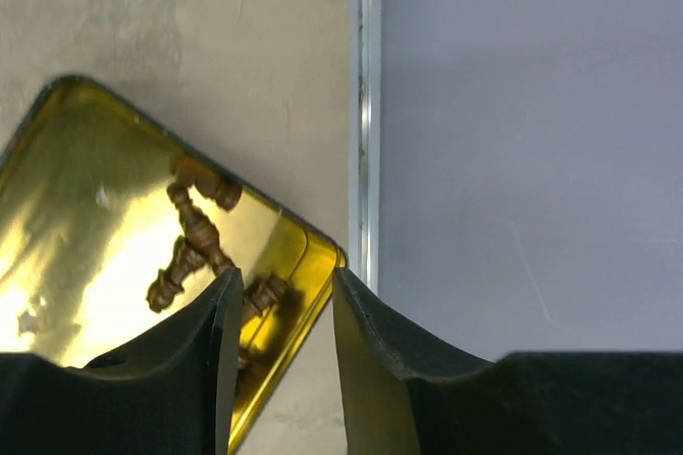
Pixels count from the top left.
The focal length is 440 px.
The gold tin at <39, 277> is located 15.1 cm from the end effector's fingertips.
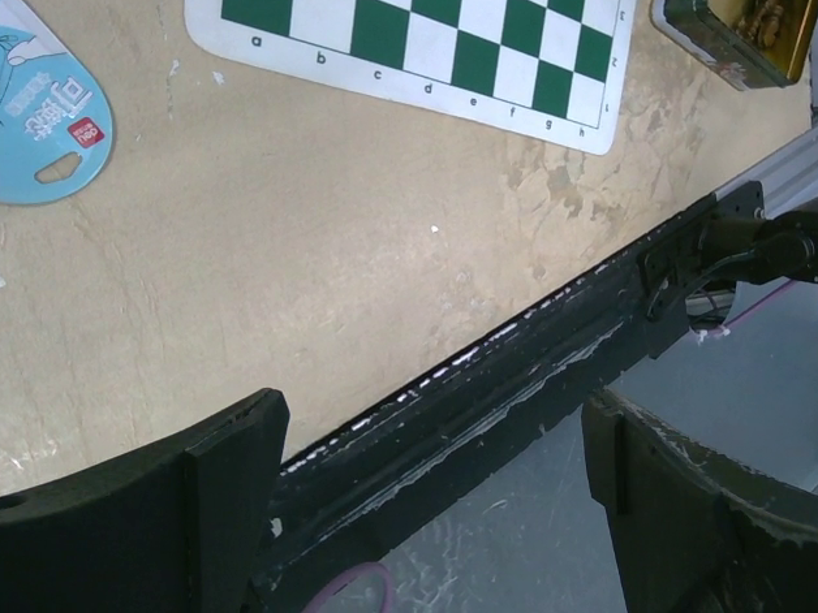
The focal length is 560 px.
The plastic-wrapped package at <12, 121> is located 26.0 cm from the end effector's fingertips.
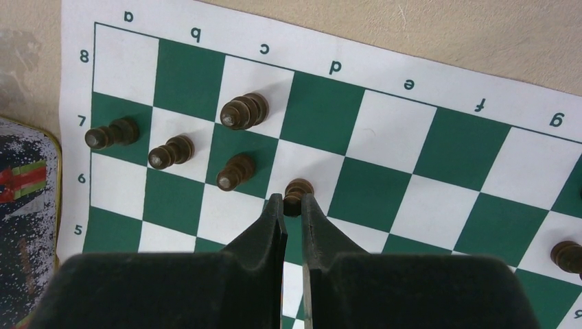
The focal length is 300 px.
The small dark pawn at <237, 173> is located 3.2 cm from the end effector's fingertips.
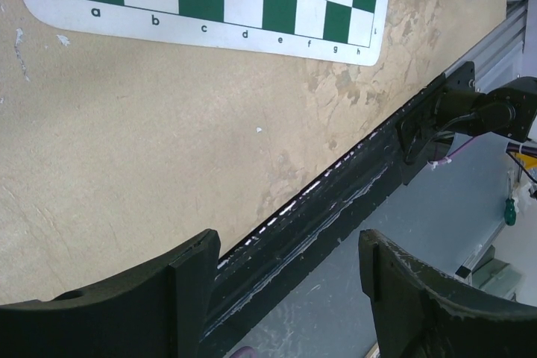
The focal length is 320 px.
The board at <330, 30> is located 26.8 cm from the end effector's fingertips.
